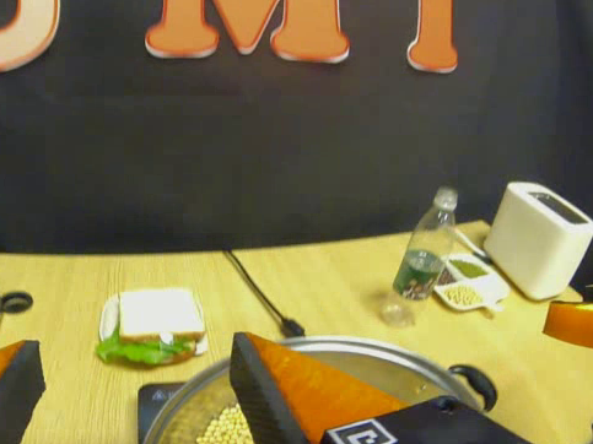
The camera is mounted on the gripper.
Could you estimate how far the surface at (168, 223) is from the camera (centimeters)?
Somewhere near 62.9 cm.

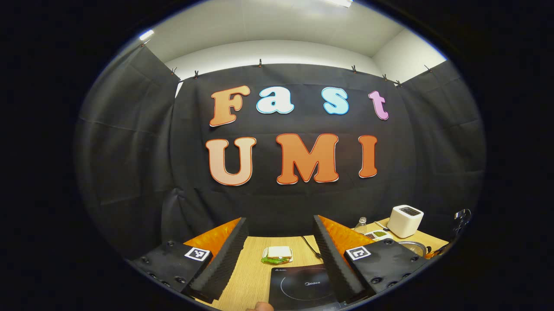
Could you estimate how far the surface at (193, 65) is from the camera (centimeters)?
Somewhere near 81.3 cm.

